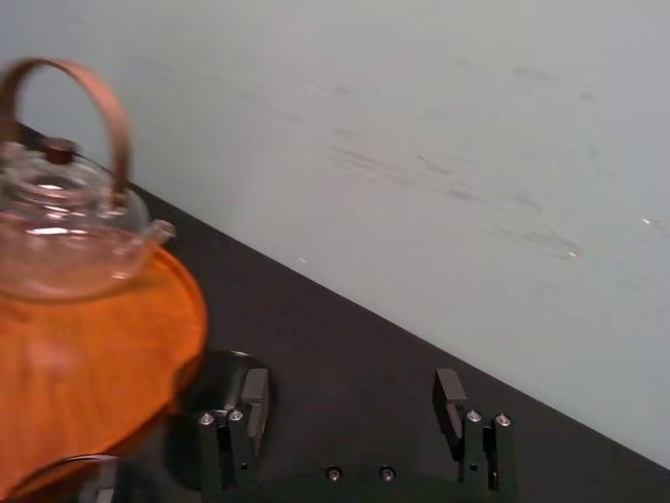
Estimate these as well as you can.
**Between the surface at column 112, row 119 and the surface at column 206, row 316, which is at greater depth?**
the surface at column 206, row 316

**Quick sanity check: the surface at column 610, row 313 more than 900 mm out from the camera?**
no

**Estimate depth: the surface at column 214, row 300. In mm, please.**
That's 421 mm.

**How far from the camera would you say the surface at column 406, row 217 is in mm?**
Around 453 mm.

